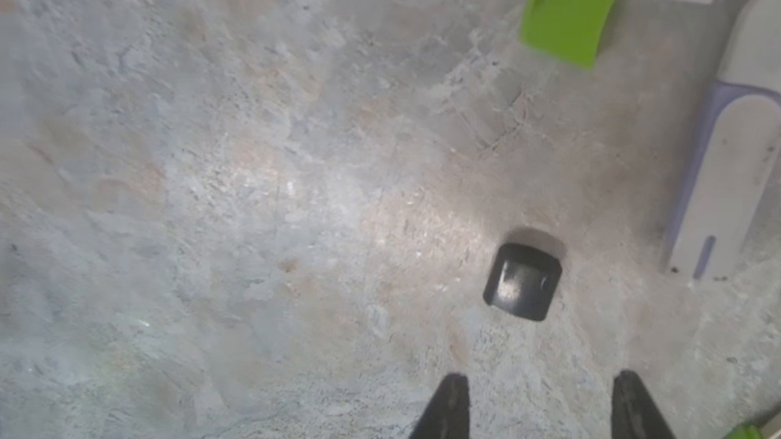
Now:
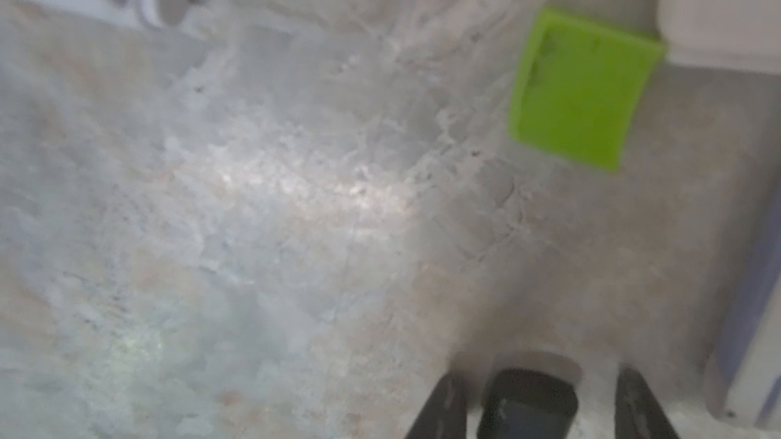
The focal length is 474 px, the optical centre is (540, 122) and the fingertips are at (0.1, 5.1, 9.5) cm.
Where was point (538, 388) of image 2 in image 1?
[532, 254]
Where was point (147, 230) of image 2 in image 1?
[251, 115]
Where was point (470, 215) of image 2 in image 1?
[488, 111]
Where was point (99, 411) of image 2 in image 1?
[185, 274]
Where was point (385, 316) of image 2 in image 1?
[419, 195]
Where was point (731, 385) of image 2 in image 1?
[674, 245]
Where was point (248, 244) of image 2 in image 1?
[324, 129]
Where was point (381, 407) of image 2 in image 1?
[408, 277]
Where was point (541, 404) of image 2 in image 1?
[535, 264]
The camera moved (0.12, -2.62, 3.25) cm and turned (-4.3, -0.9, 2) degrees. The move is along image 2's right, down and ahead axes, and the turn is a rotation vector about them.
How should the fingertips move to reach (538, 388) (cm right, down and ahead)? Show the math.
Match in image 1: (532, 254)
Lens distortion: small
Corrected for the turn = (532, 254) rotated by (4.3, 0.9, -2) degrees = (543, 216)
Disparity in y = 216 − 388 = -172 px
Pixels from centre = 216 − 122 = 94 px
Depth = (focal length × move down − pixels from centre × move ahead) / disparity = (474 × (-2.62) − 94 × 3.25) / (-172) = (-1241.88 − 305.5) / (-172) = -1547.38 / (-172) = 9.0 cm
Right of the camera ≈ 0.0 cm
Down from the camera ≈ 4.7 cm
From the fingertips = (right, down, depth) − fingertips = (0.0, 4.7, 9.0) − (0.1, 5.1, 9.5) = (-0.1, -0.4, -0.5) cm
Would the fingertips close on that exact spot? yes
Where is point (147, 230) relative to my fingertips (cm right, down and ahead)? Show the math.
Match in image 1: (251, 115)
Lens distortion: small
Corrected for the turn = (251, 115) rotated by (4.3, 0.9, -2) degrees = (260, 89)
Disparity in y = 89 − 230 = -141 px
Pixels from centre = 89 − 122 = -33 px
Depth = (focal length × move down − pixels from centre × move ahead) / disparity = (474 × (-2.62) − (-33) × 3.25) / (-141) = (-1241.88 − (-107.25)) / (-141) = -1134.63 / (-141) = 8.0 cm
Right of the camera = (x − centre x) × depth / focal length = (147 − 540) × 8.0 / 474 = -6.6 cm
Down from the camera = (y − centre y) × depth / focal length = (230 − 122) × 8.0 / 474 = 1.8 cm
From the fingertips = (right, down, depth) − fingertips = (-6.6, 1.8, 8.0) − (0.1, 5.1, 9.5) = (-6.7, -3.3, -1.5) cm
Would the fingertips close on that exact spot? no
